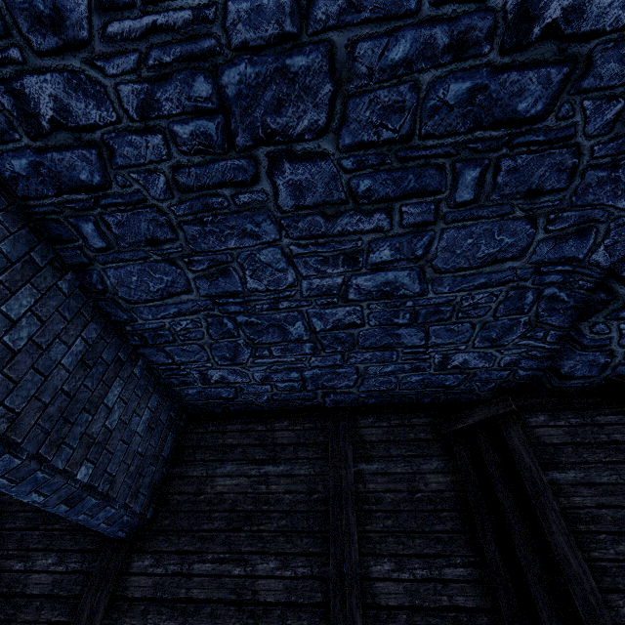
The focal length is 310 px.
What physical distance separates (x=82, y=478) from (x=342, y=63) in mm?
4497

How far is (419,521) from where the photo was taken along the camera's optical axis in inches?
154

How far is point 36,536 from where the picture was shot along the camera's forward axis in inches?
172

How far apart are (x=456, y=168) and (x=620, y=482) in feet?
12.9

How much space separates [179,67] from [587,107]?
9.44 ft

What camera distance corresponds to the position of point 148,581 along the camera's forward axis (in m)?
3.84

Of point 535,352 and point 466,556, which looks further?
point 535,352

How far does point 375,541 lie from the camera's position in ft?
12.5

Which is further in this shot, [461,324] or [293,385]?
[293,385]

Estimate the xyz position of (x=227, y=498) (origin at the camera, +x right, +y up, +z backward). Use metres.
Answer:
(-1.20, -2.62, -4.40)

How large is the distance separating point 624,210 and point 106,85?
4.26m

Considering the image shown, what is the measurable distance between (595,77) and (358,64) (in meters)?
1.59

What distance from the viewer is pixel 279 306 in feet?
11.9

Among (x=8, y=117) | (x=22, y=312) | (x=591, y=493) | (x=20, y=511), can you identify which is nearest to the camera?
(x=8, y=117)

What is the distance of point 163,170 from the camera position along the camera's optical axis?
2617 mm

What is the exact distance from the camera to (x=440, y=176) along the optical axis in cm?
258

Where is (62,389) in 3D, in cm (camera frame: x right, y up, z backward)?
(-253, -78, -316)

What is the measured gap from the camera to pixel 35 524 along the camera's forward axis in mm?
4480

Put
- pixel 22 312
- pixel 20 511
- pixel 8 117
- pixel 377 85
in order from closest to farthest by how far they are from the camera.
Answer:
pixel 377 85
pixel 8 117
pixel 22 312
pixel 20 511

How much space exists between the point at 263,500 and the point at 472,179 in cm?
456

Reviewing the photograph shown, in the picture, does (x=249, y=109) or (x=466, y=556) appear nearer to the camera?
(x=249, y=109)

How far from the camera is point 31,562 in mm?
4141

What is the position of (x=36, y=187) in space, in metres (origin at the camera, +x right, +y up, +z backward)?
(-2.43, 1.10, -2.76)
